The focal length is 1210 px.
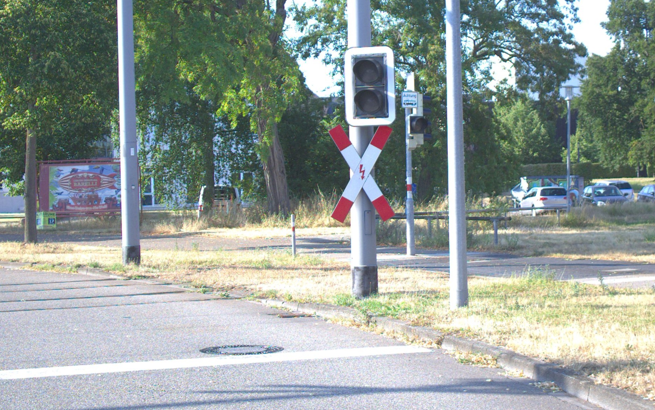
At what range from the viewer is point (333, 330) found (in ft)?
42.9

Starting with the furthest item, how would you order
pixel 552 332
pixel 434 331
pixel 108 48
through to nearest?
pixel 108 48 > pixel 434 331 > pixel 552 332

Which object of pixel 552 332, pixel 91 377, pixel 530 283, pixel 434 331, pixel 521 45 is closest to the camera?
pixel 91 377

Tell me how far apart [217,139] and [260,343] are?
32.3 m

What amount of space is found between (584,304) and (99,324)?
5.71 meters

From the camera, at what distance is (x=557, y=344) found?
34.5 feet

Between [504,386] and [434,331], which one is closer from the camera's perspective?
[504,386]

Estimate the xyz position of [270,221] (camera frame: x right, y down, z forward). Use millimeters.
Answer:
(-1805, 498, 37964)

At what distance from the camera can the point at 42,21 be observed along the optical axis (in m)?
26.6

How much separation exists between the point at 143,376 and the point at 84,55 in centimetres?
1888

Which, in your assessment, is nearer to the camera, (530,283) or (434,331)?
(434,331)

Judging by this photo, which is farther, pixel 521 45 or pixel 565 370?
pixel 521 45

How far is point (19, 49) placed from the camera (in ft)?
89.5

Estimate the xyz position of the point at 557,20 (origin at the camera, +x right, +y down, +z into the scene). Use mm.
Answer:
(7911, -6279, 41423)

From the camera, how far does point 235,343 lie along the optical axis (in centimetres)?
1194

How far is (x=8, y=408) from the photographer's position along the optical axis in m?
8.47

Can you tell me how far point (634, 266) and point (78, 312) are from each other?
11368 millimetres

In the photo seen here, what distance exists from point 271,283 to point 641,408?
11749 millimetres

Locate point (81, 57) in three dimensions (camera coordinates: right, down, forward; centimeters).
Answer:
(-639, -381, 3131)

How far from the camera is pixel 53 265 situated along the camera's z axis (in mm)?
24166

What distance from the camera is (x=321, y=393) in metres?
8.99

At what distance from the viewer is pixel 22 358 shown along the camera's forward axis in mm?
11059

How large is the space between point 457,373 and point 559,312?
3.71 meters
